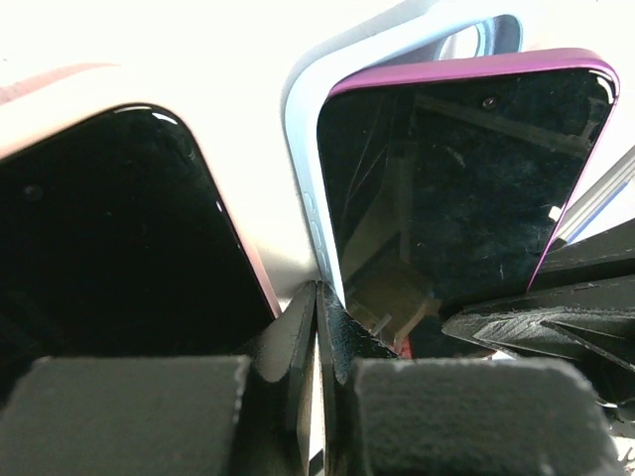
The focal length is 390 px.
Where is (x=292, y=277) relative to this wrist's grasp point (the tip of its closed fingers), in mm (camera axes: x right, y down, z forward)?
(-8, -6, -17)

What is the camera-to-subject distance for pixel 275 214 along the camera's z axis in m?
0.110

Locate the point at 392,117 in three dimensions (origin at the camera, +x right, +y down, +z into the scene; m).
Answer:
(0.018, -0.031, 0.097)

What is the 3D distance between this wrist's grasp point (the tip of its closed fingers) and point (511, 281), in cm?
7.6

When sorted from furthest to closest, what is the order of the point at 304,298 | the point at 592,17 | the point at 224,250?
the point at 592,17, the point at 304,298, the point at 224,250

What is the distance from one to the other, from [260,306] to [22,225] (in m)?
0.064

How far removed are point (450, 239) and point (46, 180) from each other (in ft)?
0.366

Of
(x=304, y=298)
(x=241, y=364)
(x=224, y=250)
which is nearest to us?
(x=241, y=364)

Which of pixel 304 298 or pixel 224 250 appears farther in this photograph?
pixel 304 298

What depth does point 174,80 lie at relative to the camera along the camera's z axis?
73mm

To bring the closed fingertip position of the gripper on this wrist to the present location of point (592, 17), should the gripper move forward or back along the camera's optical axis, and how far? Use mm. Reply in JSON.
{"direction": "forward", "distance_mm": 31}

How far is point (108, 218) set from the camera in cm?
7.0

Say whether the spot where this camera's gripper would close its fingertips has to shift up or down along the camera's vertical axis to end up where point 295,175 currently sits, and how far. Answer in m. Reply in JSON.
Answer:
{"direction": "up", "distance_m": 0.036}

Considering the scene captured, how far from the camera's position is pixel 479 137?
10.3 centimetres

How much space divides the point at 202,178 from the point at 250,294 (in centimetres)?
4.1

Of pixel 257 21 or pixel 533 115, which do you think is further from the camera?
pixel 533 115

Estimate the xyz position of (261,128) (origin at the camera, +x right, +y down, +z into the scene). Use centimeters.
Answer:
(-1.4, -2.8, 9.2)

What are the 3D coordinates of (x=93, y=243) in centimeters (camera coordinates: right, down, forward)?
(-4.1, 0.0, 7.1)

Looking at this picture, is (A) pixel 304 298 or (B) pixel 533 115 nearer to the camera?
(B) pixel 533 115

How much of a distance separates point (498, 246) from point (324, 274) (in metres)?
0.061

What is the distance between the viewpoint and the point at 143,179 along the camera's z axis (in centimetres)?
7.0

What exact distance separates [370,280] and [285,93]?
73 millimetres

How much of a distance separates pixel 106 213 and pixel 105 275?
14mm

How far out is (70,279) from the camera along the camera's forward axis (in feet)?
0.235

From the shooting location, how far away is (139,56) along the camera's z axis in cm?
6.8

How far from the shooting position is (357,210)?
0.115m

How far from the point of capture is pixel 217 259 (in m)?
0.093
